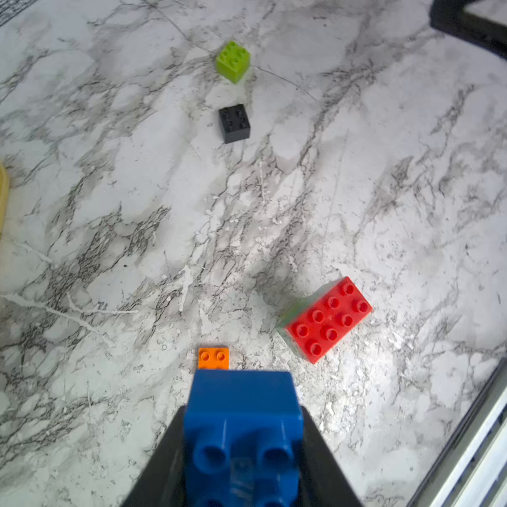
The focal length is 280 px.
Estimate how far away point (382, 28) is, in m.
0.383
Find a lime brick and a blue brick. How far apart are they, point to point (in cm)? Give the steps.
Lime brick: pixel (235, 57), depth ≈ 33.7 cm
Blue brick: pixel (243, 421), depth ≈ 7.1 cm
Gap across the image ≈ 26.2 cm
Depth gap = 33.7 - 7.1 = 26.6 cm
Total distance = sqrt(gap across the image^2 + depth gap^2) = sqrt(26.2^2 + 26.6^2) = 37.3 cm
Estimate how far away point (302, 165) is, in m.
0.339
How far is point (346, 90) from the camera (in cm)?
36.2
